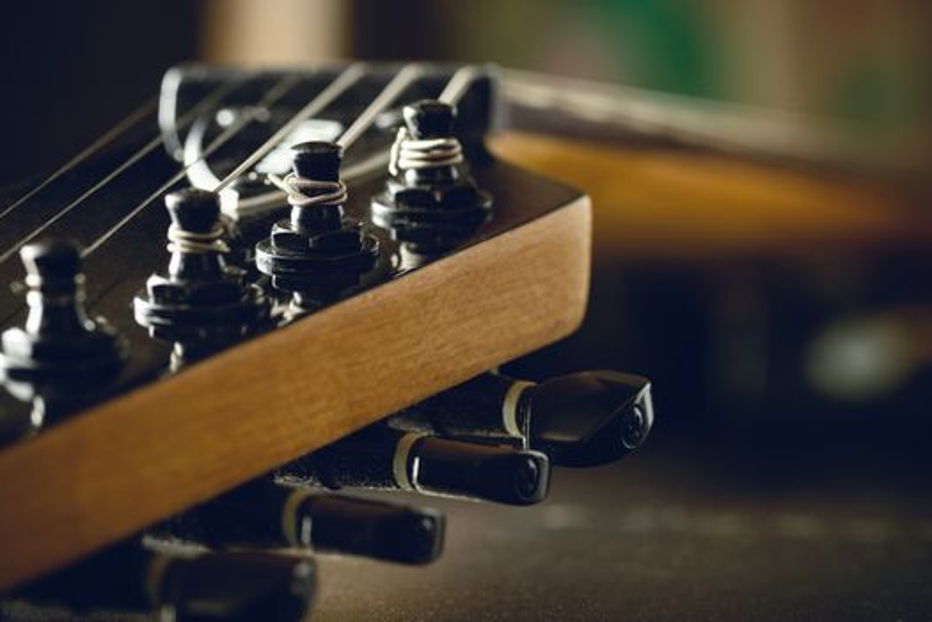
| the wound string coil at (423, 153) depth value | 0.278 metres. |
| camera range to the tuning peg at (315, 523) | 0.232 metres. |
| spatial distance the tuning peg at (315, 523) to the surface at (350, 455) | 0.025 metres. |
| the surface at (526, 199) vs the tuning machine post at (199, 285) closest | The tuning machine post at (199, 285). |
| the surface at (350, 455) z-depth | 0.257 metres. |
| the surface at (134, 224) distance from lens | 0.280 metres. |
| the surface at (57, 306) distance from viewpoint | 0.235 metres. |
